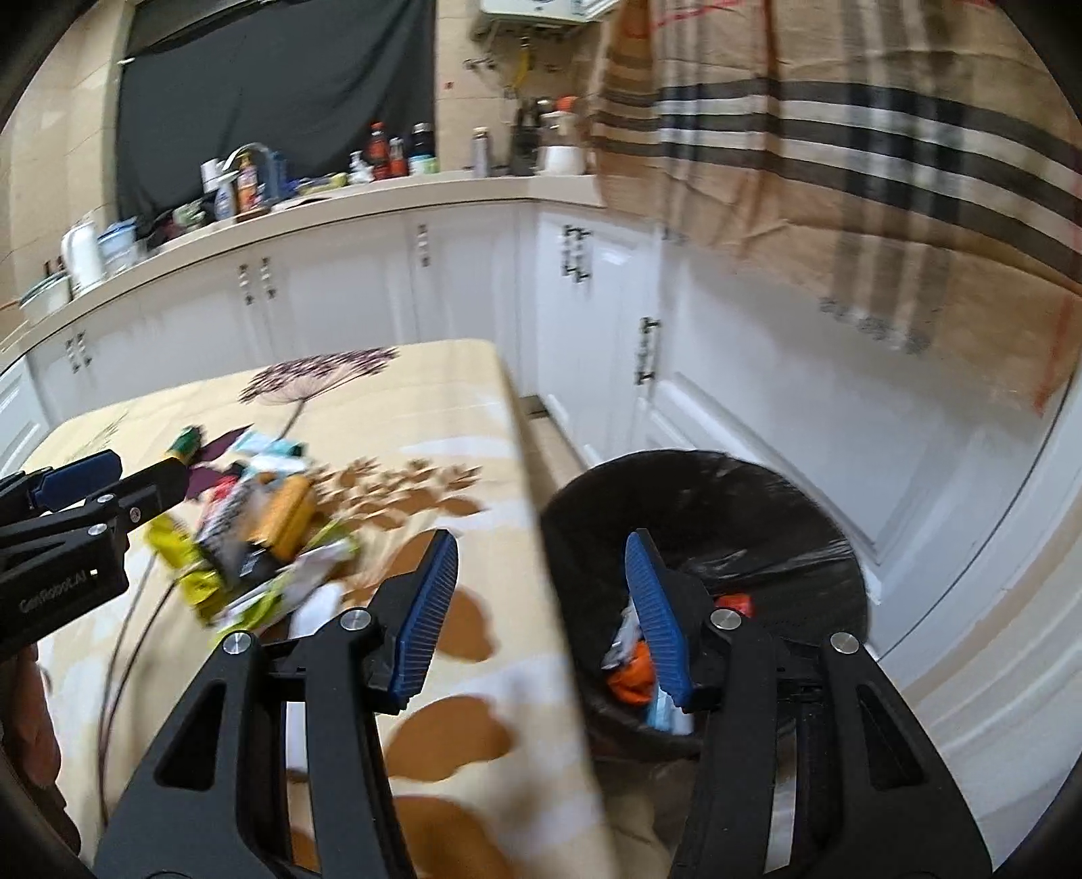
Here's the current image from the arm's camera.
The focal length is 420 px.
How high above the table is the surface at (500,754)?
0.0 cm.
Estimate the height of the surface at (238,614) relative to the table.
2.1 cm.
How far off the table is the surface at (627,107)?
27.0 cm.
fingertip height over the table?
5.4 cm.
